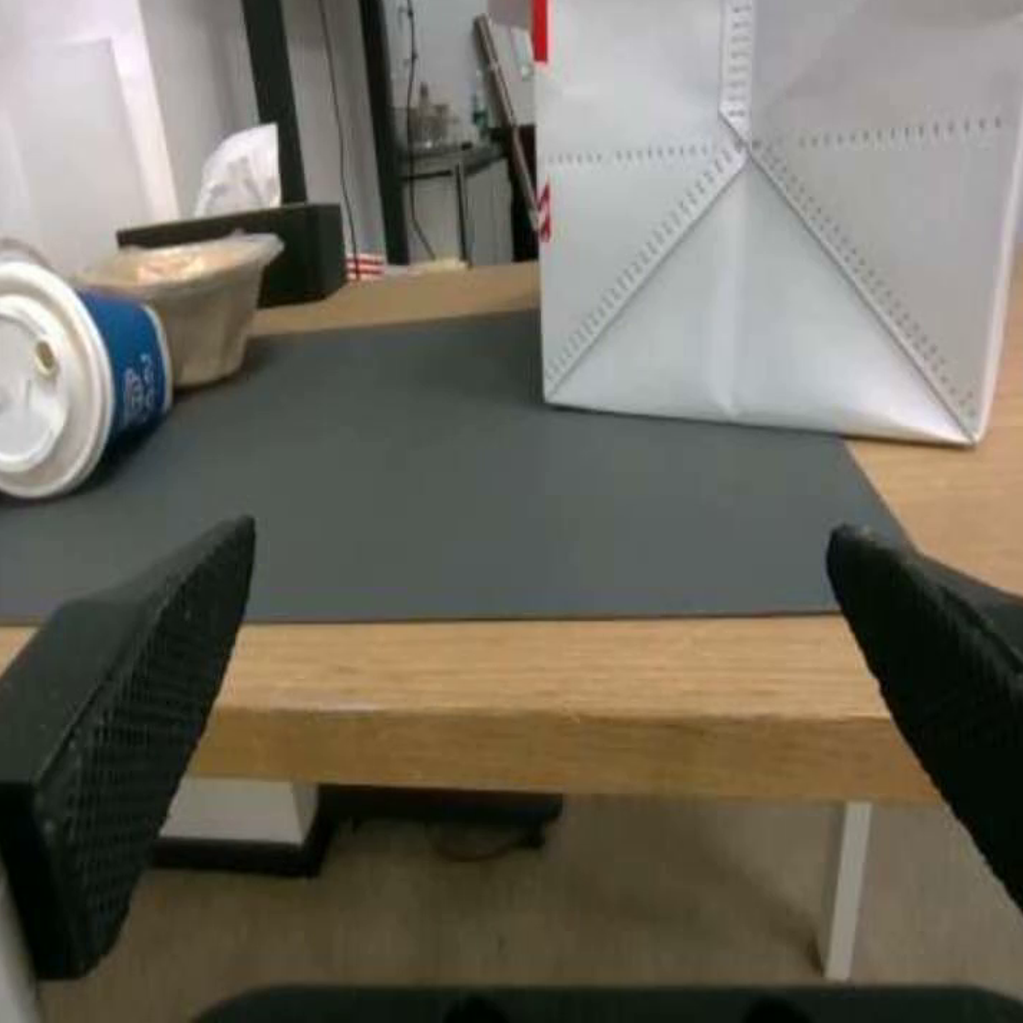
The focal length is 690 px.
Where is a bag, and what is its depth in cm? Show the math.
Location: (779, 171)
Edges: (541, 216), (1016, 216)
Size in pixels = 1016 - 541 = 475 px
True size ~ 18.5 cm
Depth = focal length * true size / size in pixels = 690 * 18.5 / 475 = 26.9 cm
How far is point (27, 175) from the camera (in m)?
0.826
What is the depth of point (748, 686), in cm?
16.4
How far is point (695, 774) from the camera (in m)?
0.162
